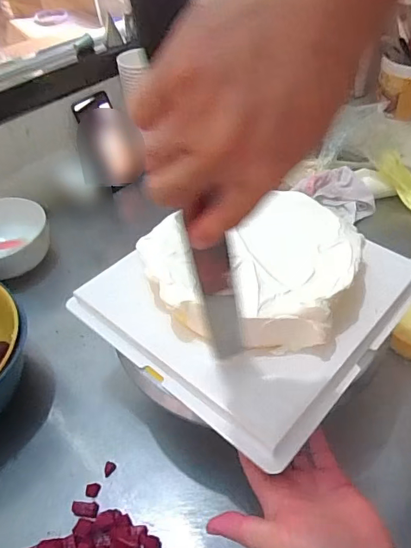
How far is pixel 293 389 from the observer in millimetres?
367

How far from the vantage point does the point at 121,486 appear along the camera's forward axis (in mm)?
464

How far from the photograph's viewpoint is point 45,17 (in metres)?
1.254

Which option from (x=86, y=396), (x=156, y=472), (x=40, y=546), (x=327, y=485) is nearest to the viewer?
(x=327, y=485)

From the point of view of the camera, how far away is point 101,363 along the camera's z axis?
0.589 meters

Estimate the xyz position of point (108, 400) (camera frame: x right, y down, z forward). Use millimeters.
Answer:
(-122, 162, 548)

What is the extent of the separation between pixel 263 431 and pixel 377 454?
197 millimetres

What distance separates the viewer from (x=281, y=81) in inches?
7.27

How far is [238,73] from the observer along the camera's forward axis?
185 millimetres

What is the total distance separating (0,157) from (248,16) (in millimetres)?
659

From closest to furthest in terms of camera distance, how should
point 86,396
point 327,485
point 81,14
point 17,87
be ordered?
point 327,485, point 86,396, point 17,87, point 81,14

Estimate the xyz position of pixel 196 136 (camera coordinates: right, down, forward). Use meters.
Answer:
(-0.004, -0.061, 0.200)

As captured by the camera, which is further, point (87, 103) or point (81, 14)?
point (81, 14)

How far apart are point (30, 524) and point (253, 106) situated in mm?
480

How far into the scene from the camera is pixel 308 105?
0.629 ft

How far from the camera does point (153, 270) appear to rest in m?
0.418

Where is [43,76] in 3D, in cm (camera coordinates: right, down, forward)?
(-26.0, -31.9, 74.4)

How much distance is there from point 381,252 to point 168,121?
1.165ft

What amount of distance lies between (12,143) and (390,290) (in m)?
0.629

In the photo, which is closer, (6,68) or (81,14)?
(6,68)

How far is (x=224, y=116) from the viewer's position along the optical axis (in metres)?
0.190

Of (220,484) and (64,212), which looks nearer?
(220,484)

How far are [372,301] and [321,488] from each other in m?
0.186
